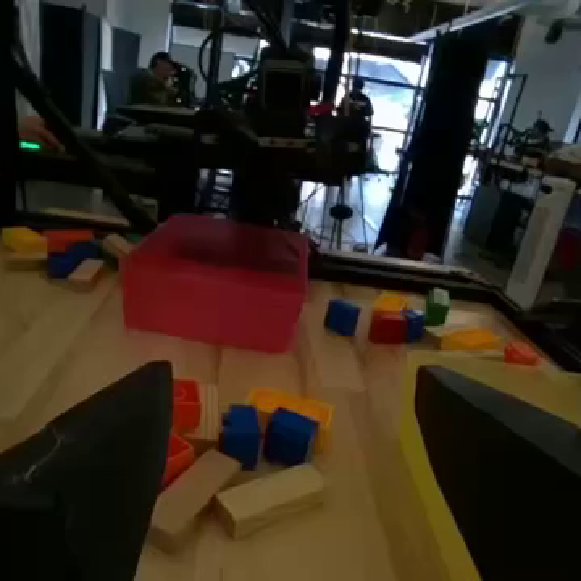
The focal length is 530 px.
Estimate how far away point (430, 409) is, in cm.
10.0
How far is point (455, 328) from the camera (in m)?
0.622
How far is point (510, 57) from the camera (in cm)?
450.0
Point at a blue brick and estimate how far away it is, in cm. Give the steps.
Position in the image: (289, 441)
Edges: (266, 431), (314, 446)
Span in the image = sqrt((314 - 266)^2 + (446 - 431)^2) = 50 px
Actual span ≈ 3.3 cm
Depth = focal length * actual span / span in the image = 530 * 3.3 / 50 = 35.0 cm
